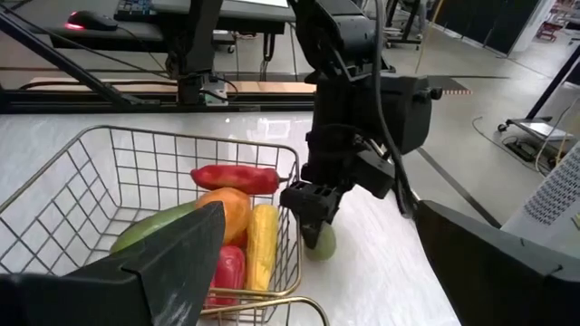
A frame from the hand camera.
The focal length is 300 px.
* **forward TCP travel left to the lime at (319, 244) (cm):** 24.2
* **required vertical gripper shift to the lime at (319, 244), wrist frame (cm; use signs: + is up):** -18.6
